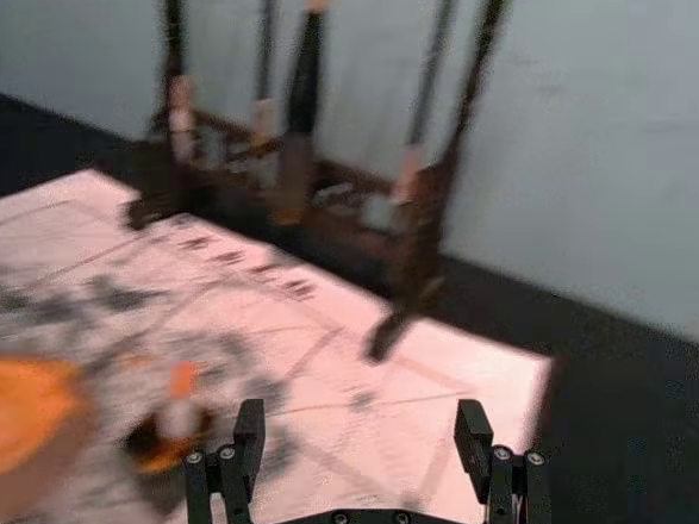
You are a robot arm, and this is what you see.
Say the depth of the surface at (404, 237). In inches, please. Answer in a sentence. The z-distance from the camera to the surface at (404, 237) is 12.2 in.
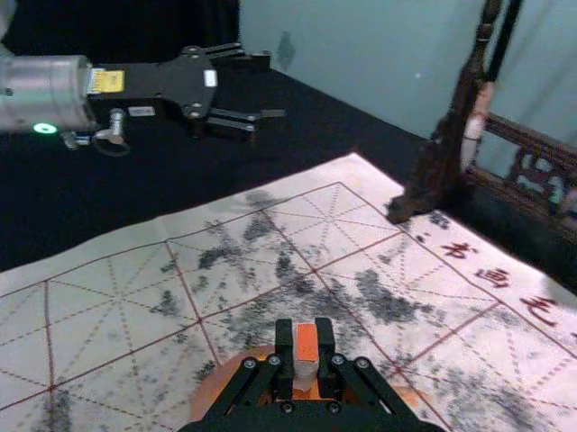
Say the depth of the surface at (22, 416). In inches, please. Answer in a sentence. The z-distance from the camera to the surface at (22, 416) is 8.3 in.
